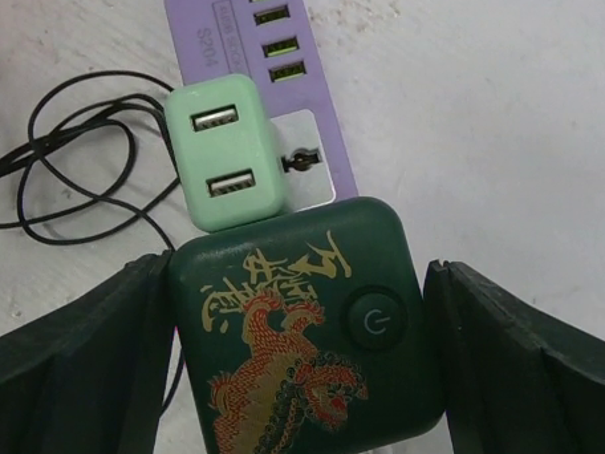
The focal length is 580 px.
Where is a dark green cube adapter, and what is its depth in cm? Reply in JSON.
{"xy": [304, 329], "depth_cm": 12.9}
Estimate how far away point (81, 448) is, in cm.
8.6
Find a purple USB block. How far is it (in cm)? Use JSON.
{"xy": [234, 1], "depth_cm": 20.4}
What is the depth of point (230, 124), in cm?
15.1
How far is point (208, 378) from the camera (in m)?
0.126
